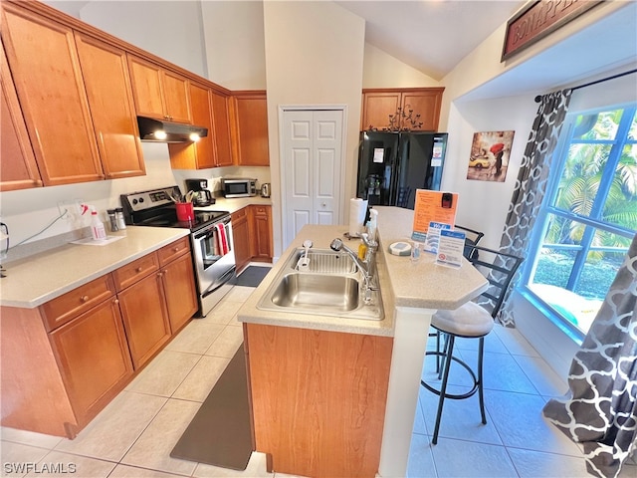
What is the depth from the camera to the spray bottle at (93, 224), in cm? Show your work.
Edge pixels: (84, 203), (100, 241)
Physical size across the line of sight ≈ 31.3 cm
Apparent size = √((100 - 84)² + (241 - 203)²) = 41 px
Focal length ≈ 270 px
Depth = focal length × physical size / apparent size = 270 × 31.3 / 41 = 206.1 cm
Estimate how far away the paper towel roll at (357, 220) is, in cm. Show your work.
Edge pixels: (359, 198), (357, 236)
Physical size across the line of sight ≈ 29.1 cm
Apparent size = √((359 - 357)² + (236 - 198)²) = 38 px
Depth = focal length × physical size / apparent size = 270 × 29.1 / 38 = 206.8 cm
